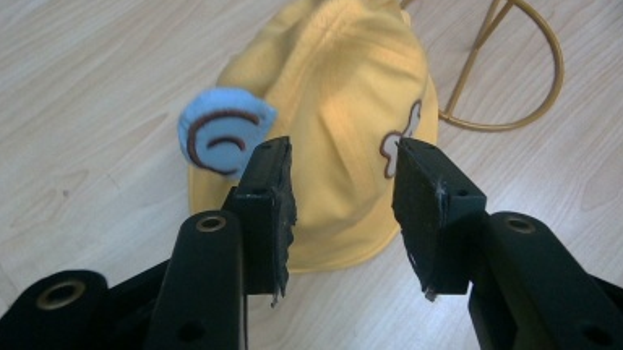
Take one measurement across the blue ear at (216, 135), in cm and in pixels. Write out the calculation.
Actual size ≈ 3.9 cm
Edge pixels: (198, 166), (245, 91)
Size in pixels = √((245 - 198)² + (166 - 91)²) = 89 px
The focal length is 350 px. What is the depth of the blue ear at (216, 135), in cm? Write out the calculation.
Depth = focal length × actual size / size in pixels = 350 × 3.9 / 89 = 15.3 cm
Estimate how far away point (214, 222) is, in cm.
7.5
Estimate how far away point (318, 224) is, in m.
0.192
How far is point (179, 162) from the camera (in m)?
0.271
